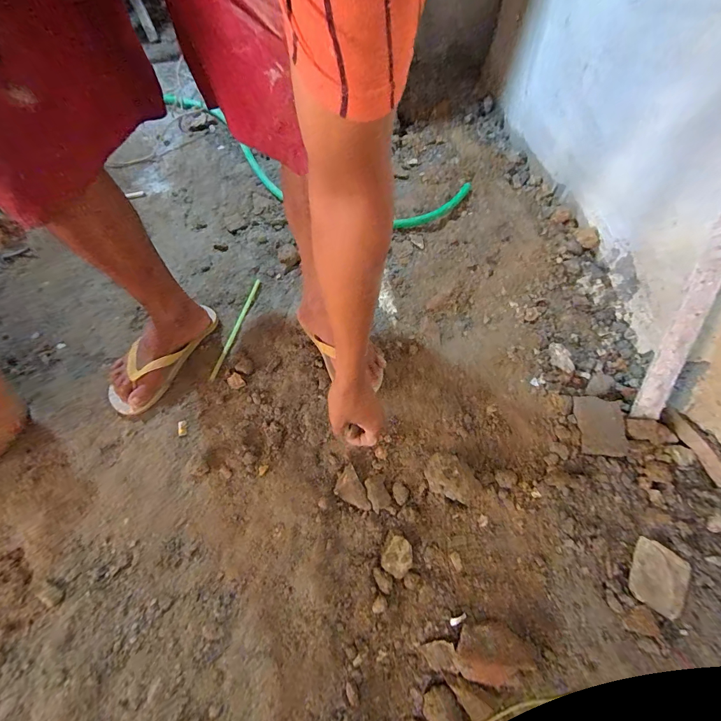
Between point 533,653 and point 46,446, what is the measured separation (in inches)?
31.75

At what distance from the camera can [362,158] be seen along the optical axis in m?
0.26

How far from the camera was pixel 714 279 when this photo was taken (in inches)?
19.42

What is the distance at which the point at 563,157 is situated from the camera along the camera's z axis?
84.9cm

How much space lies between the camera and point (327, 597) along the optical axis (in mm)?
521

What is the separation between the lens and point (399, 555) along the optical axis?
21.31 inches

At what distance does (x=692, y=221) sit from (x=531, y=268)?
0.900 feet

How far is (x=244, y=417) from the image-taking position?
0.64 metres

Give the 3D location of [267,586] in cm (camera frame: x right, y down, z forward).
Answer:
(-13.4, 32.6, 52.9)

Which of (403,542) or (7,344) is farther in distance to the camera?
(7,344)

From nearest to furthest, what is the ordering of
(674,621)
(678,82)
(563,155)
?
(674,621), (678,82), (563,155)

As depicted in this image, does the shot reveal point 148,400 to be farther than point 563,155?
No

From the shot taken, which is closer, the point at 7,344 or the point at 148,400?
the point at 148,400

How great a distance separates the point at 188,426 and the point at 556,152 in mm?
1003

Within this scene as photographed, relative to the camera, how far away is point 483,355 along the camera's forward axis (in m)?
0.72

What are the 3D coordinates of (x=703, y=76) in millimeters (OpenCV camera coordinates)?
(478, -395, 510)

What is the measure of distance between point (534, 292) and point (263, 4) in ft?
2.16

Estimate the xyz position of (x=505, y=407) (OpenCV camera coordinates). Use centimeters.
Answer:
(26.3, 8.5, 66.4)

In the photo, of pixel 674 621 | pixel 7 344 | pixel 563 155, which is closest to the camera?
pixel 674 621

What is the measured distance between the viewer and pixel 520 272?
793 millimetres

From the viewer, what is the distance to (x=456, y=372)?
0.70 metres

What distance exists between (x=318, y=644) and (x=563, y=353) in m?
0.62

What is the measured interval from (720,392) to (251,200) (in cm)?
102.0
